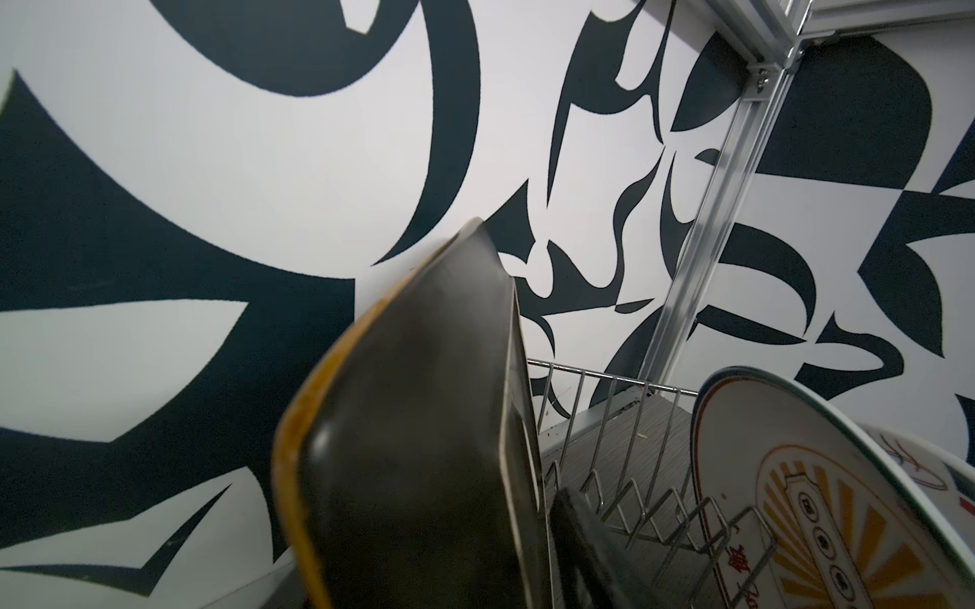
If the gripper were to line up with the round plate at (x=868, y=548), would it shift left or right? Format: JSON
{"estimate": "right"}
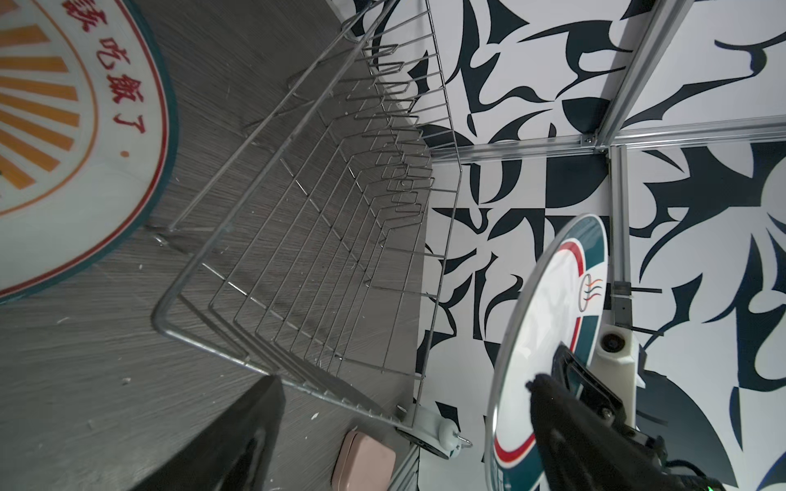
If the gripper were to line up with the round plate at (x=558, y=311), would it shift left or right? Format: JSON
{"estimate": "right"}
